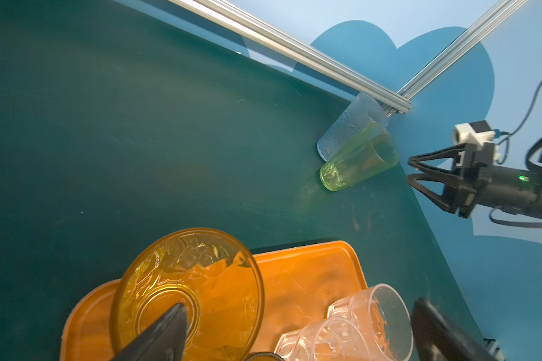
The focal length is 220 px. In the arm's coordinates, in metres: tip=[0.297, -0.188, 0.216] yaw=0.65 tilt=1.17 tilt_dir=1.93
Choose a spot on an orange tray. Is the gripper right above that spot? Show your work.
Orange tray: at (311, 276)
Where the gripper would land: (185, 336)
Offset right in the image ≈ 0.162 m
Offset up in the image ≈ 0.076 m
Image right, in the arm's axes = (cos(yaw), sin(yaw)) = (cos(0.65), sin(0.65)) = (0.796, 0.605)
Image up, in the arm's axes = (-sin(yaw), cos(yaw)) = (-0.605, 0.796)
Move = offset right × image right + offset up × image up = 0.162 × (0.796, 0.605) + 0.076 × (-0.605, 0.796) = (0.083, 0.159) m
Target = tip + move = (0.297, -0.188) + (0.083, 0.159) = (0.380, -0.029) m
Length of the move = √(0.083² + 0.159²) = 0.179 m
Lined up (within 0.02 m)? 0.179 ≥ 0.02, so no
